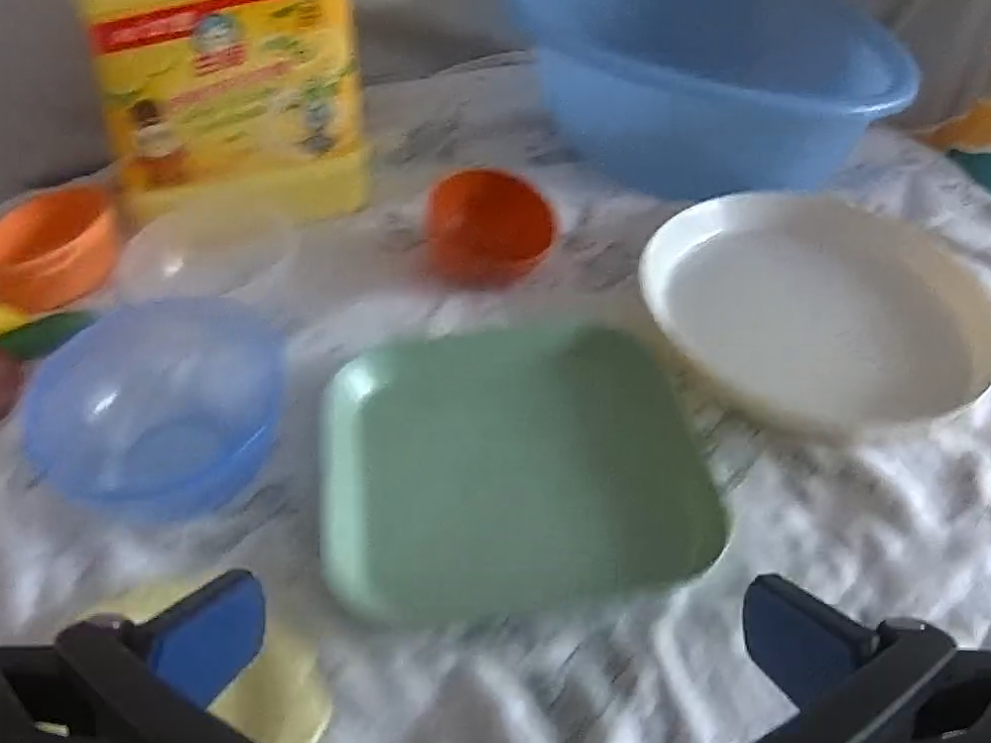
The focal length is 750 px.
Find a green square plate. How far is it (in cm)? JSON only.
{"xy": [514, 466], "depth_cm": 28.7}
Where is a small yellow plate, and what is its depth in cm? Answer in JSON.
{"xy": [277, 698], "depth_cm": 21.1}
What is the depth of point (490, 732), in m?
0.206
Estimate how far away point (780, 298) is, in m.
0.363
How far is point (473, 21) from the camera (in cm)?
51.2
